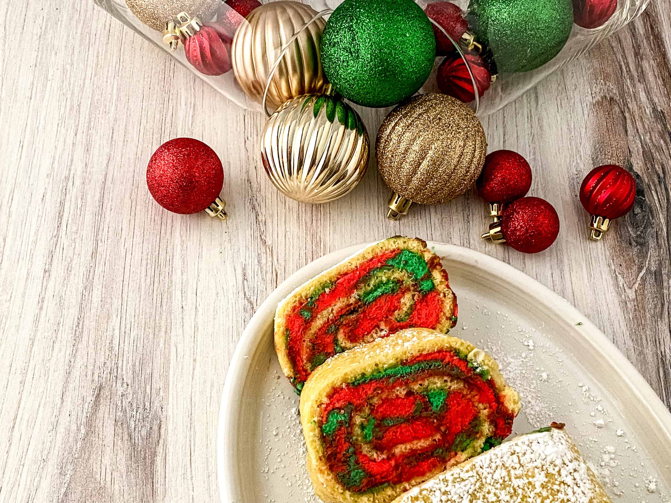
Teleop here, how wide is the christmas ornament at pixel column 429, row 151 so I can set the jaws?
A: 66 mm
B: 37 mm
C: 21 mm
A
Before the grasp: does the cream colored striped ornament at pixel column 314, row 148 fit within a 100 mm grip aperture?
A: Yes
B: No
A
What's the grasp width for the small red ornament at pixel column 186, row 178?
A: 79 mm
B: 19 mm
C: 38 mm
C
